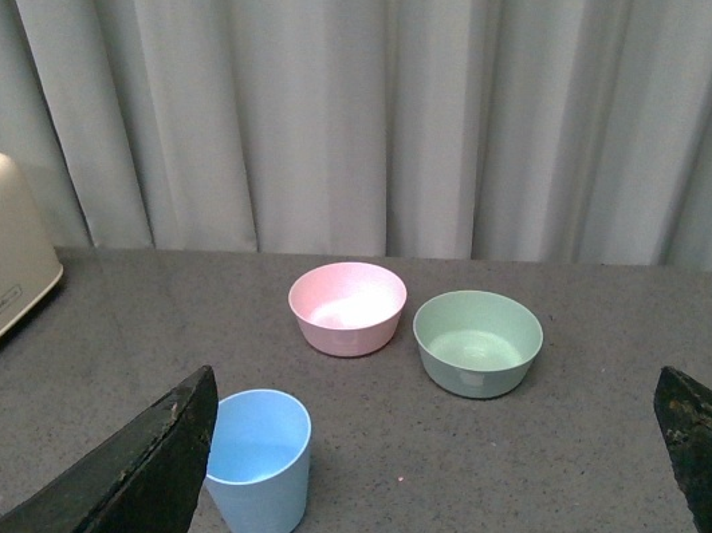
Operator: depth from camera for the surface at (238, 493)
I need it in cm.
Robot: The depth is 32.9 centimetres.
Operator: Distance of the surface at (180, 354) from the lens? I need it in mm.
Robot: Close to 548 millimetres.
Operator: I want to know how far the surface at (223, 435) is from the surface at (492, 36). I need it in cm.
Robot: Close to 49.2 centimetres.
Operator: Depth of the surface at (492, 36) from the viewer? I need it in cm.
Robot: The depth is 58.3 centimetres.
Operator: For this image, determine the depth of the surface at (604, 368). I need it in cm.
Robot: It's about 50.7 centimetres away.
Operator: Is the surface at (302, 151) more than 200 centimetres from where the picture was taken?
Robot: no
